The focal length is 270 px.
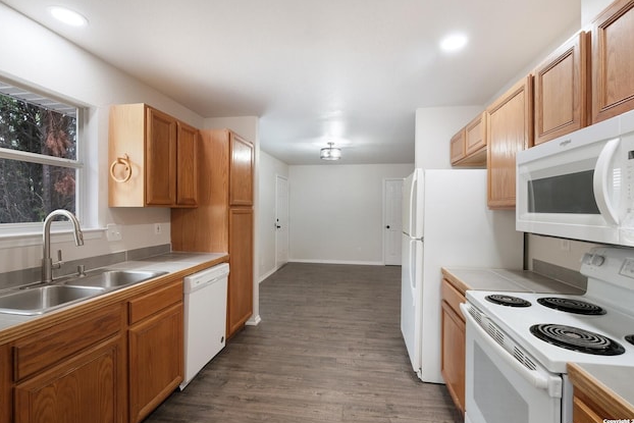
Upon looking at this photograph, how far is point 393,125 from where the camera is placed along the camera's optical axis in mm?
3616

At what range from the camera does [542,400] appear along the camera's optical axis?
849 mm

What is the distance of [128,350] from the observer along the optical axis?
61.0 inches

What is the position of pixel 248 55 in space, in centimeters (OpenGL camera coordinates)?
(-49, 111, -198)

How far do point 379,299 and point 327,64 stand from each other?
3316mm

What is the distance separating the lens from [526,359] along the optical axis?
3.03 ft

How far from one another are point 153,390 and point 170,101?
248 cm

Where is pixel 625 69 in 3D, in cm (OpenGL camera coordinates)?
(111, 51, -98)

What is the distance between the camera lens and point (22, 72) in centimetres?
160

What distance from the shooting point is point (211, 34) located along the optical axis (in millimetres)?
1742

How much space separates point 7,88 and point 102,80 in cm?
56

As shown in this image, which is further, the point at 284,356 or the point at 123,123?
the point at 284,356

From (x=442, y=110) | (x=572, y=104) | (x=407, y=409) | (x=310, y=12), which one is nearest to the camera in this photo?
(x=572, y=104)

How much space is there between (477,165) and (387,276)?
3240mm

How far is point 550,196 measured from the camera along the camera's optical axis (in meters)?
1.25

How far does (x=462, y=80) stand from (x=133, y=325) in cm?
297

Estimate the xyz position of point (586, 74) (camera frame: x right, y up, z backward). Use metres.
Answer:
(1.15, 0.58, -1.16)

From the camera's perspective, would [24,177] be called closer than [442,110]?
Yes

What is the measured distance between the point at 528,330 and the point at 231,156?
2.51m

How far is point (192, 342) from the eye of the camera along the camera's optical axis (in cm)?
207

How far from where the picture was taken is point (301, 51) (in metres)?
1.91

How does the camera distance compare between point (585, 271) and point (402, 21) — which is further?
point (402, 21)

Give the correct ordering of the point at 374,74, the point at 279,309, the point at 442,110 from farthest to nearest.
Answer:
the point at 279,309 > the point at 442,110 > the point at 374,74
